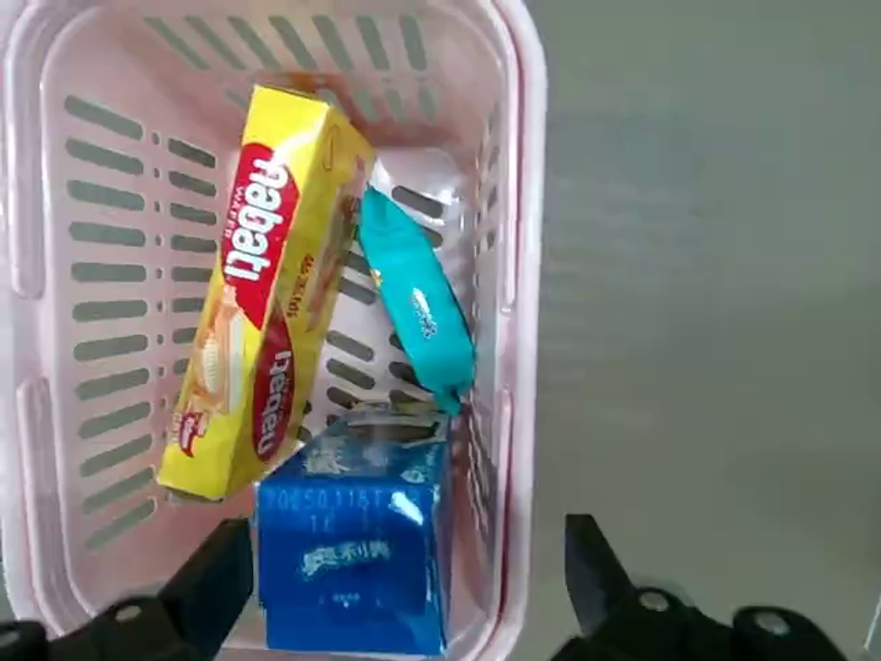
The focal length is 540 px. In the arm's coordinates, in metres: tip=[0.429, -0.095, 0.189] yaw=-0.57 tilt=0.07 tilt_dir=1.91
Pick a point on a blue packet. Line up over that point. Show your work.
Blue packet: at (355, 510)
Where the gripper would land: (417, 502)
Error right in the picture ≈ -0.019 m
Error up in the picture ≈ -0.003 m
Picture right, in the arm's axes = (cos(yaw), sin(yaw)) = (cos(-0.57), sin(-0.57)) = (0.842, -0.540)
Picture up, in the arm's axes = (-sin(yaw), cos(yaw)) = (0.540, 0.842)
Move = error right × picture right + error up × picture up = -0.019 × (0.842, -0.540) + (-0.003) × (0.540, 0.842) = (-0.018, 0.008) m
Goal = tip + move = (0.429, -0.095) + (-0.018, 0.008) = (0.411, -0.087) m
Distance to move = √((-0.018)² + 0.008²) = 0.01970 m
Lined up to begin with (within 0.02 m)? 0.01970 < 0.02, so yes
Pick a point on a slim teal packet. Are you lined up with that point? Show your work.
Slim teal packet: at (405, 267)
Where the gripper would land: (417, 502)
Error right in the picture ≈ -0.019 m
Error up in the picture ≈ 0.079 m
Picture right, in the arm's axes = (cos(yaw), sin(yaw)) = (cos(-0.57), sin(-0.57)) = (0.842, -0.540)
Picture up, in the arm's axes = (-sin(yaw), cos(yaw)) = (0.540, 0.842)
Move = error right × picture right + error up × picture up = -0.019 × (0.842, -0.540) + 0.079 × (0.540, 0.842) = (0.027, 0.077) m
Goal = tip + move = (0.429, -0.095) + (0.027, 0.077) = (0.456, -0.018) m
Distance to move = √(0.027² + 0.077²) = 0.082 m
Lined up (within 0.02 m)? 0.082 ≥ 0.02, so no
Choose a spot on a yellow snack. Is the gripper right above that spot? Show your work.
Yellow snack: at (304, 161)
Where the gripper would land: (417, 502)
Error right in the picture ≈ -0.058 m
Error up in the picture ≈ 0.126 m
Picture right, in the arm's axes = (cos(yaw), sin(yaw)) = (cos(-0.57), sin(-0.57)) = (0.842, -0.540)
Picture up, in the arm's axes = (-sin(yaw), cos(yaw)) = (0.540, 0.842)
Move = error right × picture right + error up × picture up = -0.058 × (0.842, -0.540) + 0.126 × (0.540, 0.842) = (0.019, 0.137) m
Goal = tip + move = (0.429, -0.095) + (0.019, 0.137) = (0.448, 0.042) m
Distance to move = √(0.019² + 0.137²) = 0.138 m
Lined up (within 0.02 m)? 0.138 ≥ 0.02, so no
